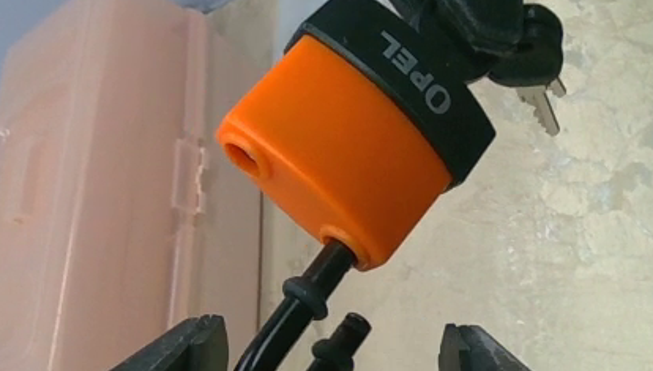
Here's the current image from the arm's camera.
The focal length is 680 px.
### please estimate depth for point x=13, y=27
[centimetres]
85.4 centimetres

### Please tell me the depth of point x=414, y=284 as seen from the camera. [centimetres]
55.8 centimetres

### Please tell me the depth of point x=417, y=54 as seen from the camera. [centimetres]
13.5 centimetres

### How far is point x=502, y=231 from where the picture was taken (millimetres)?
524 millimetres

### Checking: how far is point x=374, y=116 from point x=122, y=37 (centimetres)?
55.5 centimetres

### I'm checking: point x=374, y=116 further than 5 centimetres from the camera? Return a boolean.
True

